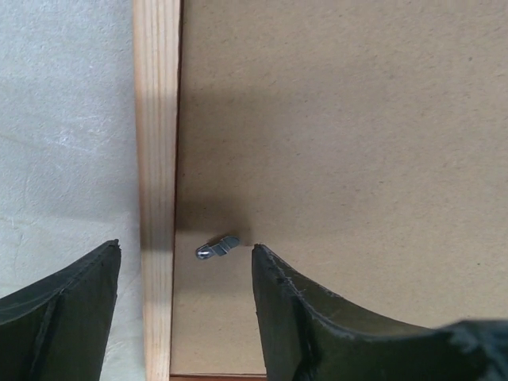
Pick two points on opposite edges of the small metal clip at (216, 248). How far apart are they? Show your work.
Real size ~ 2.3 cm
Edges: (196, 256), (239, 240)
Size in the image = sqrt((239 - 196)**2 + (256 - 240)**2) = 46 px
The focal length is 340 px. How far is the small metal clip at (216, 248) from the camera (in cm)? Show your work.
Depth = focal length * real size / size in the image = 340 * 2.3 / 46 = 17.0 cm
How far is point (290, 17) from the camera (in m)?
0.116
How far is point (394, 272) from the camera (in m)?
0.181
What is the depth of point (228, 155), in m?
0.144
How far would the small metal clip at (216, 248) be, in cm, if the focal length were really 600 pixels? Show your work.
Depth = focal length * real size / size in the image = 600 * 2.3 / 46 = 30.0 cm
